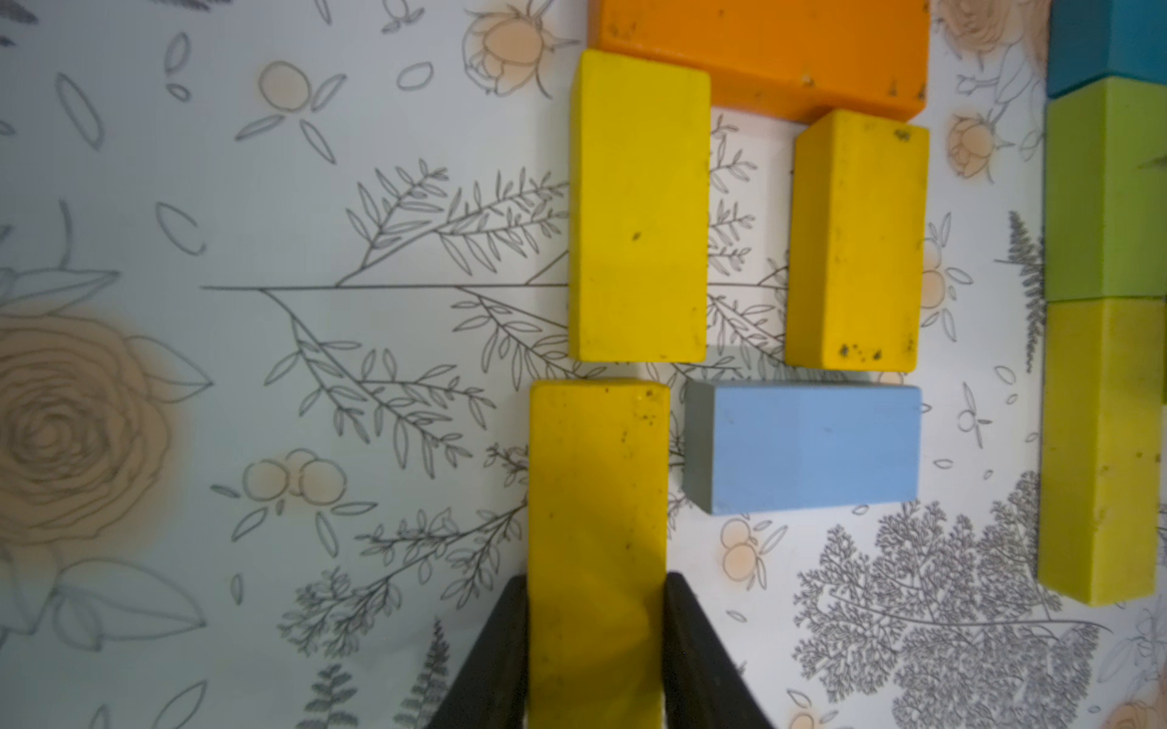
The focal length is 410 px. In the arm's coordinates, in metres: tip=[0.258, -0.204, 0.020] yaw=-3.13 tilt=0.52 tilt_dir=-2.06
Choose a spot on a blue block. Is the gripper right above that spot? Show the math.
Blue block: pixel (784, 444)
Going straight down, the gripper lands at: (589, 594)
Offset right in the image: about 0.046 m
Offset up in the image: about 0.032 m
Image right, in the arm's axes = (cos(yaw), sin(yaw)) = (cos(-3.13), sin(-3.13)) = (-1.000, -0.012)
Image up, in the arm's axes = (-sin(yaw), cos(yaw)) = (0.012, -1.000)
Move = offset right * image right + offset up * image up = 0.046 * (-1.000, -0.012) + 0.032 * (0.012, -1.000) = (-0.046, -0.033) m
Target = tip + move = (0.258, -0.204) + (-0.046, -0.033) = (0.212, -0.237) m
Distance to move = sqrt((-0.046)^2 + (-0.033)^2) = 0.057 m
Lined up (within 0.02 m)? 0.057 >= 0.02, so no
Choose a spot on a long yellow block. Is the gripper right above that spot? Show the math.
Long yellow block: pixel (597, 507)
Going straight down, the gripper lands at: (589, 594)
Offset right in the image: about -0.001 m
Offset up in the image: about 0.023 m
Image right, in the arm's axes = (cos(yaw), sin(yaw)) = (cos(-3.13), sin(-3.13)) = (-1.000, -0.012)
Image up, in the arm's axes = (-sin(yaw), cos(yaw)) = (0.012, -1.000)
Move = offset right * image right + offset up * image up = -0.001 * (-1.000, -0.012) + 0.023 * (0.012, -1.000) = (0.001, -0.023) m
Target = tip + move = (0.258, -0.204) + (0.001, -0.023) = (0.259, -0.227) m
Distance to move = sqrt(0.001^2 + (-0.023)^2) = 0.023 m
Lined up (within 0.02 m)? 0.023 >= 0.02, so no
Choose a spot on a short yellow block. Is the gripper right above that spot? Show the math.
Short yellow block: pixel (860, 158)
Going straight down, the gripper lands at: (589, 594)
Offset right in the image: about 0.066 m
Offset up in the image: about 0.097 m
Image right, in the arm's axes = (cos(yaw), sin(yaw)) = (cos(-3.13), sin(-3.13)) = (-1.000, -0.012)
Image up, in the arm's axes = (-sin(yaw), cos(yaw)) = (0.012, -1.000)
Move = offset right * image right + offset up * image up = 0.066 * (-1.000, -0.012) + 0.097 * (0.012, -1.000) = (-0.065, -0.098) m
Target = tip + move = (0.258, -0.204) + (-0.065, -0.098) = (0.193, -0.302) m
Distance to move = sqrt((-0.065)^2 + (-0.098)^2) = 0.118 m
Lined up (within 0.02 m)? 0.118 >= 0.02, so no
